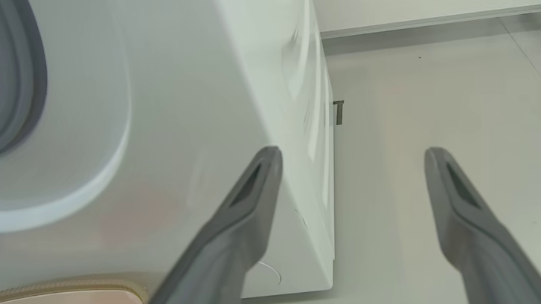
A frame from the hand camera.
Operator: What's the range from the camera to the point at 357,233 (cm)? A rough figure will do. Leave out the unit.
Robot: 55
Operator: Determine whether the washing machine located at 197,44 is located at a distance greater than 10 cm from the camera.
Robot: yes
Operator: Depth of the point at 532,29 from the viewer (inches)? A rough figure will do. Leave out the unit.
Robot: 32
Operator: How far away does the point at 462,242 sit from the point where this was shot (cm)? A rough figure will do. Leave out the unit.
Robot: 9
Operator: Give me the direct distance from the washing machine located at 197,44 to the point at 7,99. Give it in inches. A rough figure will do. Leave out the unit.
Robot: 7
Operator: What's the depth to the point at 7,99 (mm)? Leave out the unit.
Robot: 313
